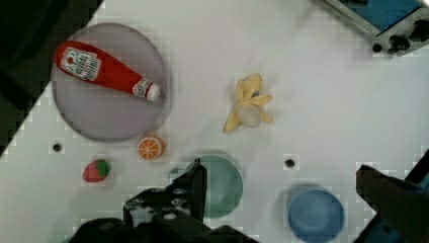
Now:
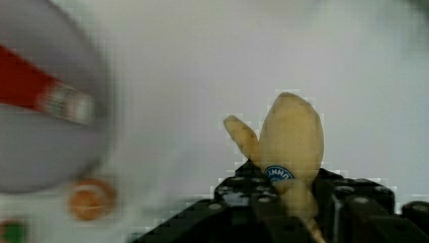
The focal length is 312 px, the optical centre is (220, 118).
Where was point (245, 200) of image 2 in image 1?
on the gripper
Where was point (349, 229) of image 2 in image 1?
on the gripper
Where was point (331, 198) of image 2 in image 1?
on the gripper
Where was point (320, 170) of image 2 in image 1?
on the gripper
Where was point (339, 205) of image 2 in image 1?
on the gripper
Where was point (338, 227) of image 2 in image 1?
on the gripper
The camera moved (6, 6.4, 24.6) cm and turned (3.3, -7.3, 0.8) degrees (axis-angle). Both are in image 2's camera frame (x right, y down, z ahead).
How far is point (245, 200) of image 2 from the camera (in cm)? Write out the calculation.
In image 1: it moves with the camera, so can't triangulate
Depth by eye ≈ 11.4 cm
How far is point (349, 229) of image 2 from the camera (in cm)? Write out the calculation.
In image 1: it moves with the camera, so can't triangulate
Depth by eye ≈ 11.8 cm
